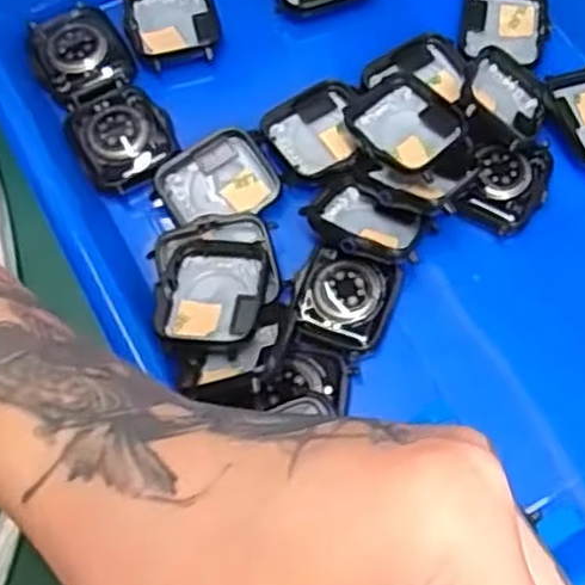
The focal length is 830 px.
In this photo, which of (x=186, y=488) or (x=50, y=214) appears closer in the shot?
(x=186, y=488)

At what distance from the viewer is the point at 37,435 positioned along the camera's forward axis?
0.176 m

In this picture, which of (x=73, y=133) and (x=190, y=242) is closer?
(x=190, y=242)

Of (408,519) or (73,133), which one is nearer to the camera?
(408,519)

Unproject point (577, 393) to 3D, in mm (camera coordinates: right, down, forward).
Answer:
(110, 39, 309)

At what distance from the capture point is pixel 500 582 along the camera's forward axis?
0.139m

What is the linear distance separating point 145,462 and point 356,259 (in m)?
0.165

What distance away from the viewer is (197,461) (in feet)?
0.532

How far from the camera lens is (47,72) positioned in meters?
0.366

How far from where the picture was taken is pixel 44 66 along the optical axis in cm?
36.7

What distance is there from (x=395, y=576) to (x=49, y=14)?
316 millimetres

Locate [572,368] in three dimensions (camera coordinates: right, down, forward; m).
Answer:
(0.109, 0.030, 0.313)

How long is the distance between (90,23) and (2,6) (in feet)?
0.116

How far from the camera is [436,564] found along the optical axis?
139mm

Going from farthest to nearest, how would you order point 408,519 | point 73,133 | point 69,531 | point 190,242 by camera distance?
point 73,133, point 190,242, point 69,531, point 408,519

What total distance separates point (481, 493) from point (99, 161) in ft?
0.810

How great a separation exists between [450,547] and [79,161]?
25.9 centimetres

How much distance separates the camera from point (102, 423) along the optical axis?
177 millimetres

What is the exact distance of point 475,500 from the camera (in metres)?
0.141

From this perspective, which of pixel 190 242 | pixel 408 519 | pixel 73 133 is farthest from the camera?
pixel 73 133

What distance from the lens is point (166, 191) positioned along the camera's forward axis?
340 mm

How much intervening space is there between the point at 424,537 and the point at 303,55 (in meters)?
0.291

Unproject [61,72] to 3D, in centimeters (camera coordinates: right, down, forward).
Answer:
(-9.6, -9.2, 36.4)
